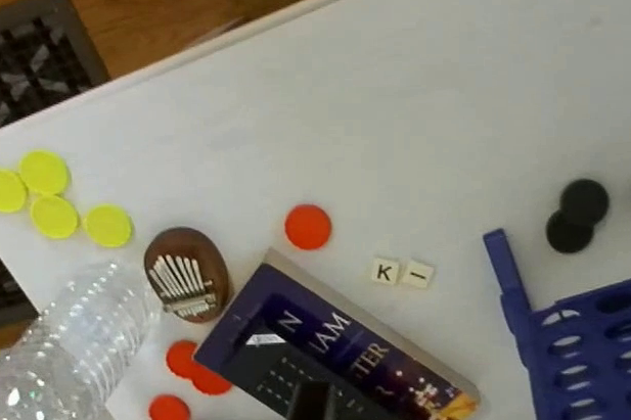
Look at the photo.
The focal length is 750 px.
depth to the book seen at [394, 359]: 548 mm.
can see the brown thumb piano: YES.
